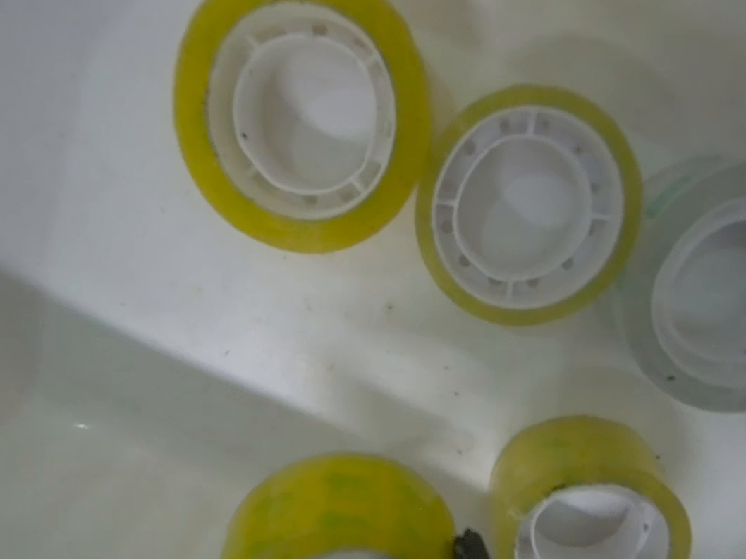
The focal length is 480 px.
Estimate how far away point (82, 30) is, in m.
0.104
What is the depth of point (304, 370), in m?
0.124
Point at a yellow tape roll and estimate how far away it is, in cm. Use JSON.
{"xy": [585, 512], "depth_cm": 12.9}
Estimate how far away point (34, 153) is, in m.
0.113
